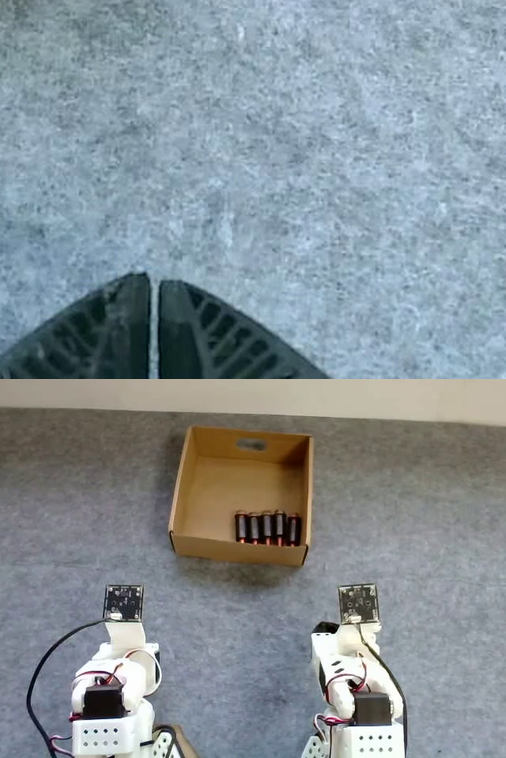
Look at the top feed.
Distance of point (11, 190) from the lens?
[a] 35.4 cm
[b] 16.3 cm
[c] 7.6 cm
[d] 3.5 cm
b
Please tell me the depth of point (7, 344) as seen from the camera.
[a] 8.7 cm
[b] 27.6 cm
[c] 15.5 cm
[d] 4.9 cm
c
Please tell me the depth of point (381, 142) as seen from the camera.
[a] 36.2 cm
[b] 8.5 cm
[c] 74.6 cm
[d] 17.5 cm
d
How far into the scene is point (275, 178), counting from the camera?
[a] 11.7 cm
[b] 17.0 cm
b
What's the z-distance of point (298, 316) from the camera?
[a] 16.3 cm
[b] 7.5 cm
a
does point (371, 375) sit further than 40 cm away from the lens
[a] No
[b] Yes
a
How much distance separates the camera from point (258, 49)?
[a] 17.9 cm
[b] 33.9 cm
a
